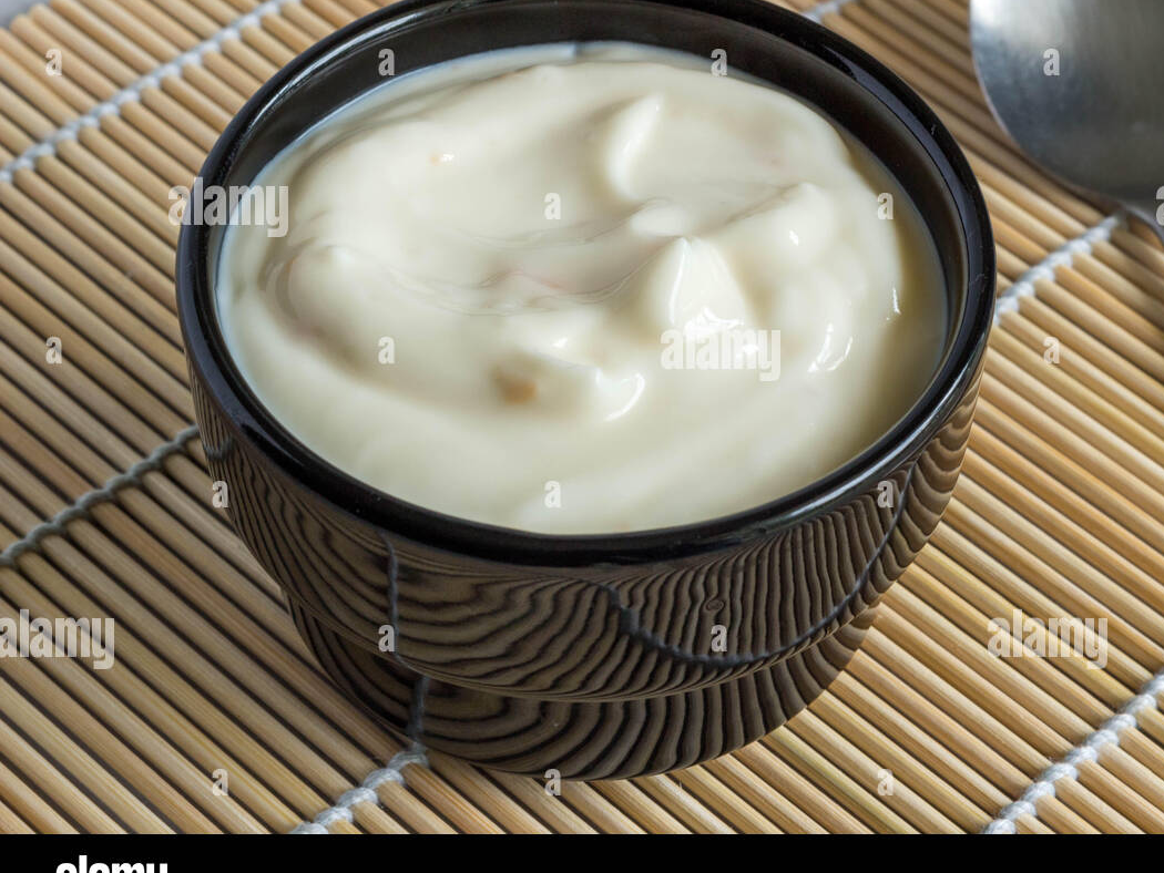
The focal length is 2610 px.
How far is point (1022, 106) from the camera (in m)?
0.437
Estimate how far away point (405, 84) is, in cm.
36.7
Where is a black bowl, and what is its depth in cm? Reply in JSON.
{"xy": [625, 593], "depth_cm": 30.7}
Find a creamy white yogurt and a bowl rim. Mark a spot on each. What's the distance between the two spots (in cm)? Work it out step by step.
Creamy white yogurt: pixel (581, 294), depth ≈ 33.2 cm
Bowl rim: pixel (649, 540), depth ≈ 30.1 cm
Offset across the image ≈ 3.1 cm
Depth offset = 33.2 - 30.1 = 3.1 cm
Distance = sqrt(offset across the image^2 + depth offset^2) = sqrt(3.1^2 + 3.1^2) = 4.4 cm
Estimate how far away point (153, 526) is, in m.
0.384
